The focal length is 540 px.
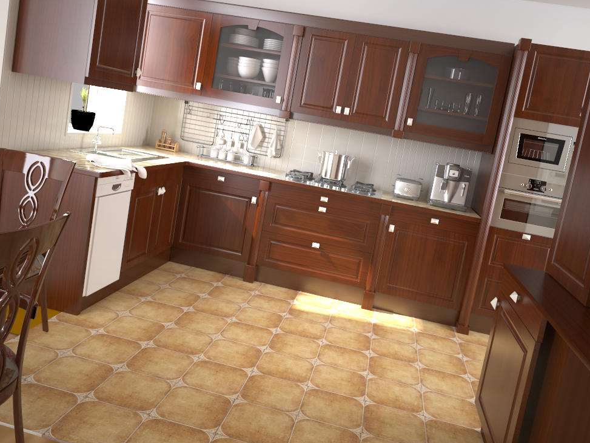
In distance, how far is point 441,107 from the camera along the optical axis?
3.78 m

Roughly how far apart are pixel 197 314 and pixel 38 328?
2.94 feet

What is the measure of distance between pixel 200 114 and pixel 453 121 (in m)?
2.12

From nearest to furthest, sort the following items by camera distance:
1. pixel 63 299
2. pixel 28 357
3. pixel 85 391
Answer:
pixel 85 391, pixel 28 357, pixel 63 299

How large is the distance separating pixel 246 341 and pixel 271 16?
2358 mm

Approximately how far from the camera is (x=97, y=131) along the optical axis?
3633mm

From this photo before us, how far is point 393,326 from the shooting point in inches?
146

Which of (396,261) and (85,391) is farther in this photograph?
(396,261)

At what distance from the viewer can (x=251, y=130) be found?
4451 millimetres

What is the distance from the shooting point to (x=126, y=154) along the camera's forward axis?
3.97 m

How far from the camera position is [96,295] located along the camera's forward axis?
3187mm

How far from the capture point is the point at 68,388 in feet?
7.55

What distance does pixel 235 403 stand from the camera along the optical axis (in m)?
2.42

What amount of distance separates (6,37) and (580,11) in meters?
3.90

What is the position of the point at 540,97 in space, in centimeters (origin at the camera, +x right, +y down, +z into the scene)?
(164, -83, 354)

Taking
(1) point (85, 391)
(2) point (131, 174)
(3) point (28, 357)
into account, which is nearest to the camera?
(1) point (85, 391)

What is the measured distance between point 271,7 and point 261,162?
4.25 feet

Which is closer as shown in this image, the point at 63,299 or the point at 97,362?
the point at 97,362

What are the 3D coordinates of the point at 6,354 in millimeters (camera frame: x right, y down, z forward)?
(-731, 336, 1385)

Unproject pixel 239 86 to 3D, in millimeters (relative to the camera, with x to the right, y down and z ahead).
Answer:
(-420, -1027, 4013)

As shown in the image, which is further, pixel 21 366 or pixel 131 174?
pixel 131 174

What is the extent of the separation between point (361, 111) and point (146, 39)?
5.82 ft

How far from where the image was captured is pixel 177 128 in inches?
182
